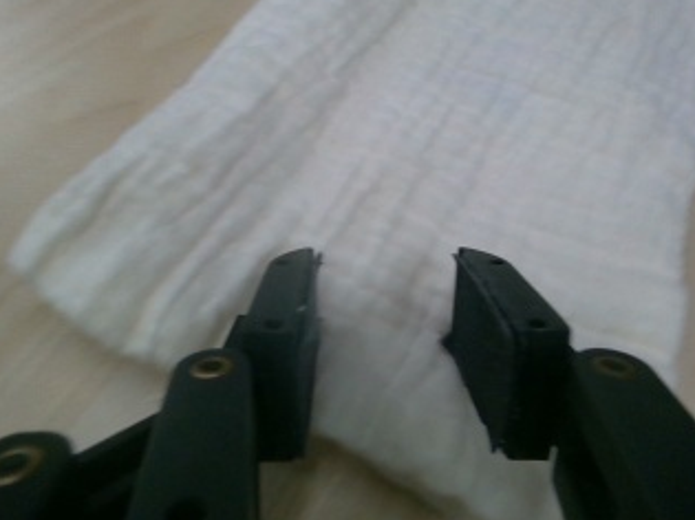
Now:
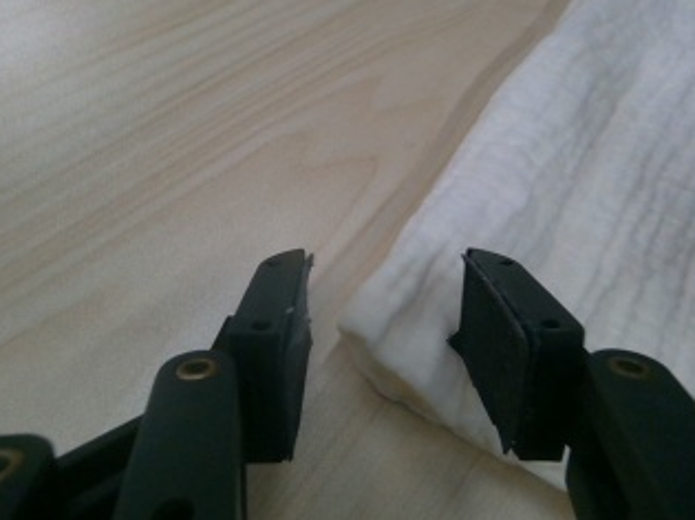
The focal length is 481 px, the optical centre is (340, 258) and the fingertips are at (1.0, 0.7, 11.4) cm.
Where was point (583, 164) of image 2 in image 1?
[364, 58]
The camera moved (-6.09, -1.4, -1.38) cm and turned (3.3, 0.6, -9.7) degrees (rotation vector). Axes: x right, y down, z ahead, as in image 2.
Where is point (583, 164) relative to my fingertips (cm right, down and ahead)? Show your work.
Match in image 1: (364, 58)
Lens distortion: small
With the camera's turn undone = (364, 58) rotated by (-3.3, -0.6, 9.7) degrees = (389, 96)
Shift in x = 389 - 583 = -194 px
Pixels from centre = 389 - 340 = 49 px
Depth = (focal length × move right - pixels from centre × move ahead) / shift = (481 × (-6.09) - 49 × (-1.38)) / (-194) = (-2929.29 - (-67.62)) / (-194) = -2861.67 / (-194) = 14.8 cm
Right of the camera = (x - centre x) × depth / focal length = (583 - 340) × 14.8 / 481 = 7.5 cm
Down from the camera = (y - centre y) × depth / focal length = (164 - 258) × 14.8 / 481 = -2.9 cm
From the fingertips = (right, down, depth) - fingertips = (7.5, -2.9, 14.8) - (1.0, 0.7, 11.4) = (6.5, -3.6, 3.4) cm
Between the fingers? no
